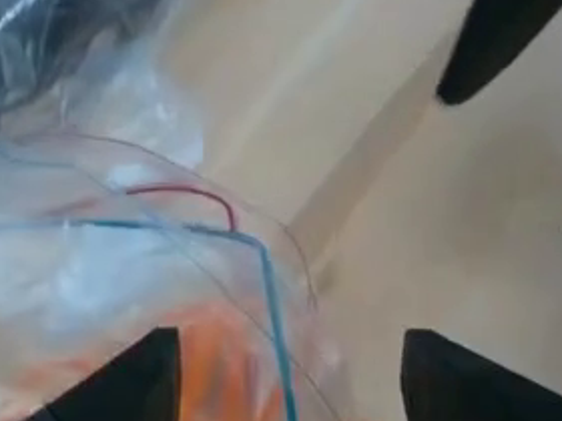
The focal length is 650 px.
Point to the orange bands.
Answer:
[227, 417]

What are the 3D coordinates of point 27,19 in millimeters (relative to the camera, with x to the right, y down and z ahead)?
(-101, -76, 252)

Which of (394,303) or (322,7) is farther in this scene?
(322,7)

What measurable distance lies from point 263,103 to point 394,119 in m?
0.044

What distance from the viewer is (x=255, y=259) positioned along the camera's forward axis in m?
0.190

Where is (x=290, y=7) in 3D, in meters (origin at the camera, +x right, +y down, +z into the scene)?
(0.003, -0.075, 0.244)

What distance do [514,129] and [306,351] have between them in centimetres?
8.9

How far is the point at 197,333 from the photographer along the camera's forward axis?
179 millimetres

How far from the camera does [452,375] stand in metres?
0.083

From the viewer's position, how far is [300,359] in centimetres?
17.1

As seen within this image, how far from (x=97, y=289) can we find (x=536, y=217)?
127 millimetres

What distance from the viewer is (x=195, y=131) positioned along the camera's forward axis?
221 millimetres

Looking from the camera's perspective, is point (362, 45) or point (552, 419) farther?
point (362, 45)

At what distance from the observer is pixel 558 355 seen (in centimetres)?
16.0

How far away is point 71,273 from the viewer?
199 millimetres

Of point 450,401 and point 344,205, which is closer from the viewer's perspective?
point 450,401

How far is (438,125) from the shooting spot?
0.202 m
